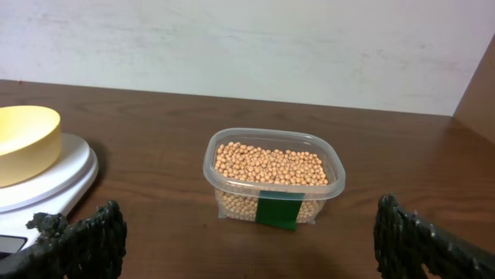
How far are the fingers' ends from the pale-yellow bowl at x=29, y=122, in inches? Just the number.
14.1
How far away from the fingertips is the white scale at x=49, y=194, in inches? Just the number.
10.7
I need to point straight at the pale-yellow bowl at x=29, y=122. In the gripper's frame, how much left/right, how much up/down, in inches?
10.9 left, then 1.7 down
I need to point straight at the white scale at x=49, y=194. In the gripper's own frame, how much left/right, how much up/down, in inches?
8.3 left, then 3.7 down
